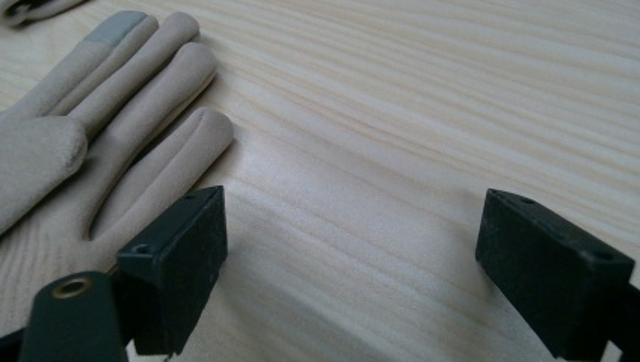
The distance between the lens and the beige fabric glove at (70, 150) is 9.3 centimetres.
